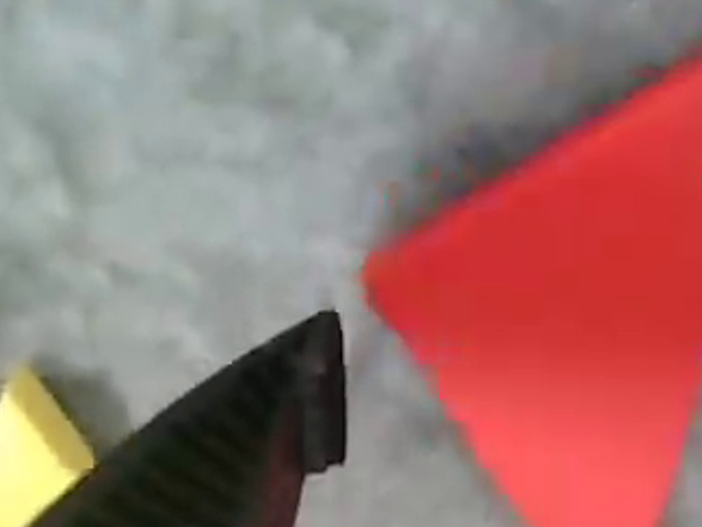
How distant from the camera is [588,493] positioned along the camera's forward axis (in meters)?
0.139

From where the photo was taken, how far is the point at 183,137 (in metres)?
0.133

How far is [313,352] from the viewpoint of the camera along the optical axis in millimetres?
116

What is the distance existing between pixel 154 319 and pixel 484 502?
5.6 cm

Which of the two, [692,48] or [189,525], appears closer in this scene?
[189,525]

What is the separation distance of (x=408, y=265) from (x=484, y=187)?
15 mm

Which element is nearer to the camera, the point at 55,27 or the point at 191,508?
the point at 191,508

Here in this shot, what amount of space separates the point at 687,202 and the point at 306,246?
2.02 inches

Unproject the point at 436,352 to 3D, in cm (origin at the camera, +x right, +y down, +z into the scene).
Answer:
(1.2, 1.2, 13.4)

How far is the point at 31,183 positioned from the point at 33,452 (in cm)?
3.7

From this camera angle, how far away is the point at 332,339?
11.9 centimetres

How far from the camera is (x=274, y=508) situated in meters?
0.105

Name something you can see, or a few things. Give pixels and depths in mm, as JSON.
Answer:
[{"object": "red triangle", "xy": [601, 300], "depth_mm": 129}]

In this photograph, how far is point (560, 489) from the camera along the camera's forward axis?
0.139 metres

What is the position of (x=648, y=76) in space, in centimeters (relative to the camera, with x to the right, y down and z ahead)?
(3.9, -2.4, 12.7)

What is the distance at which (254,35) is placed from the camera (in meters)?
0.128

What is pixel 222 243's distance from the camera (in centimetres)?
13.8

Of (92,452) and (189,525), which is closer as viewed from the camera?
(189,525)
